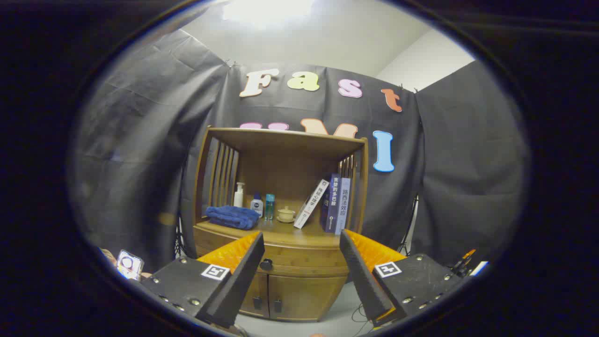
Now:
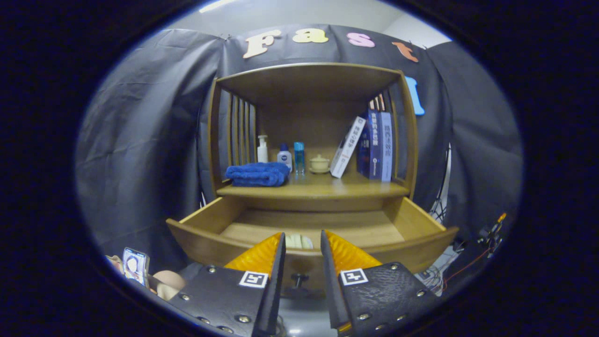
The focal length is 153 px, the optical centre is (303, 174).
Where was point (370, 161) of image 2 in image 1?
[327, 218]
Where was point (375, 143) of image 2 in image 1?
[333, 204]
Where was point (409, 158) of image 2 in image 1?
[357, 220]
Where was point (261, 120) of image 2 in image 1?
[242, 166]
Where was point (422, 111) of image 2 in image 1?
[391, 167]
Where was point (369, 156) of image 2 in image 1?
[327, 213]
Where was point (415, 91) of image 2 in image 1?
[388, 147]
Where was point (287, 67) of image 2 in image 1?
[268, 132]
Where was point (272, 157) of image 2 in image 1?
[246, 203]
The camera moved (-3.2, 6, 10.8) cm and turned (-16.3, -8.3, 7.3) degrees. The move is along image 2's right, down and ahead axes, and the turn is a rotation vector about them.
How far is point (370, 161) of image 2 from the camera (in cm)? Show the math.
Match in image 1: (327, 218)
Lens distortion: too large to triangulate
Estimated depth ~ 47.0 cm
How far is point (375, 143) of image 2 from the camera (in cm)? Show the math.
Match in image 1: (333, 204)
Lens distortion: too large to triangulate
Estimated depth ~ 45.3 cm
